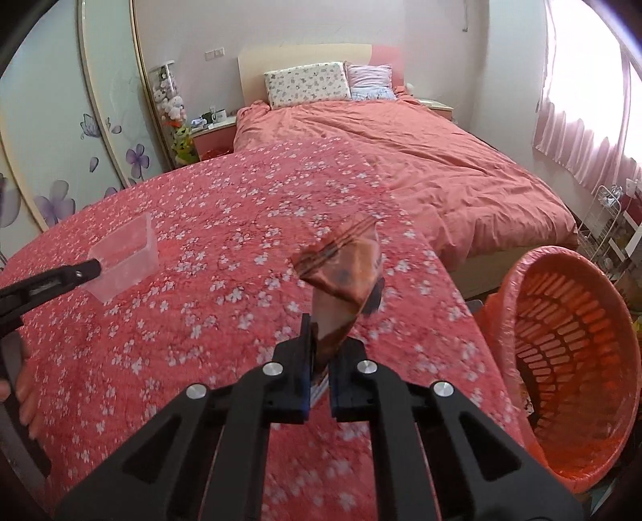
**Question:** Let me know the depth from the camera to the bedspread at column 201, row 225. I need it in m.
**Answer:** Approximately 0.243 m

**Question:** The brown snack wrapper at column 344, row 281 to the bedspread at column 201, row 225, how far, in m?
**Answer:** Approximately 0.214 m

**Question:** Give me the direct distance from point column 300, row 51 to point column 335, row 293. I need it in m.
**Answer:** Approximately 2.299 m

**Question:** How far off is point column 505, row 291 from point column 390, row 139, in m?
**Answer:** Approximately 1.109 m

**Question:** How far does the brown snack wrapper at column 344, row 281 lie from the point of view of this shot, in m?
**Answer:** Approximately 0.084 m

